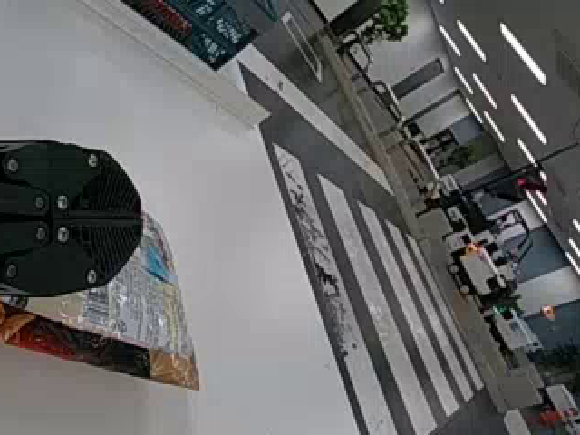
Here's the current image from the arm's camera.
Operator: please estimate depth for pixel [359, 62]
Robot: 940.2 cm
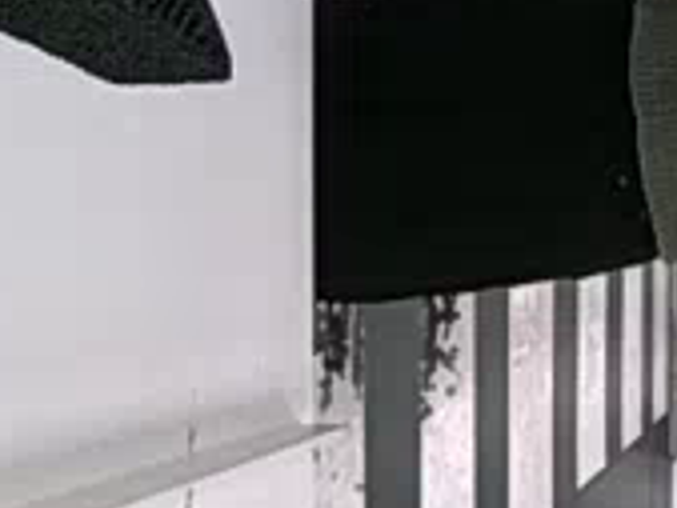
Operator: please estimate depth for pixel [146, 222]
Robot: 55.9 cm
